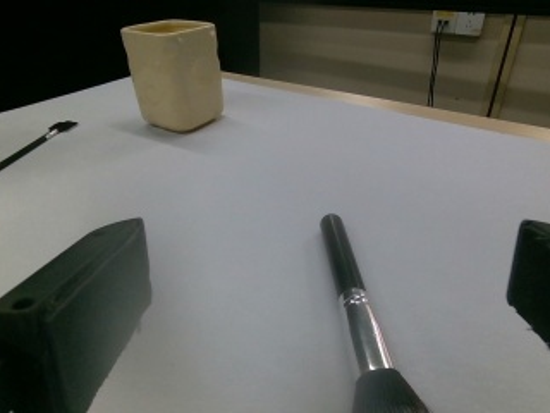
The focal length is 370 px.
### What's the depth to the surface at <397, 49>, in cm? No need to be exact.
The z-distance from the camera to the surface at <397, 49> is 143 centimeters.

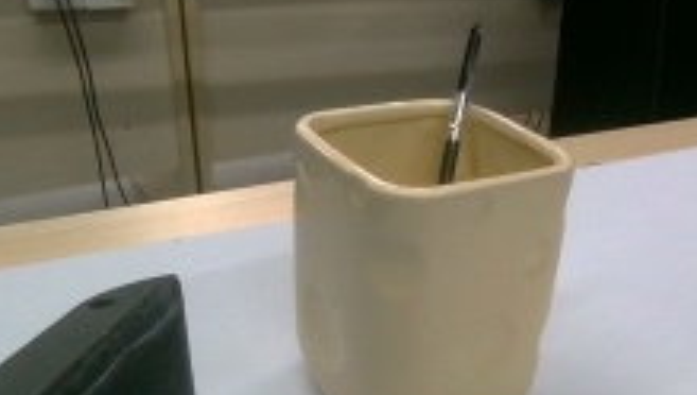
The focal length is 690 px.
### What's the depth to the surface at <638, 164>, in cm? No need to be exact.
The z-distance from the camera to the surface at <638, 164> is 53 centimeters.

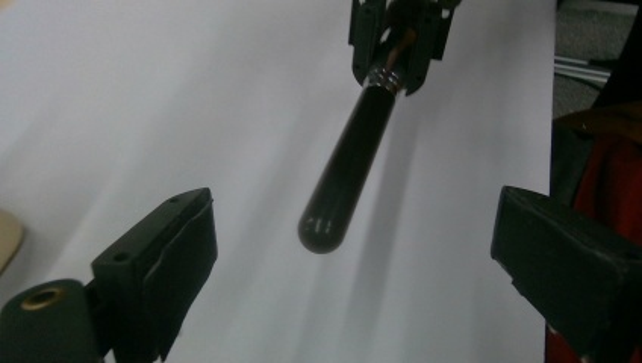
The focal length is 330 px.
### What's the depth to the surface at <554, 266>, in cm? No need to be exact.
The z-distance from the camera to the surface at <554, 266> is 7 centimeters.

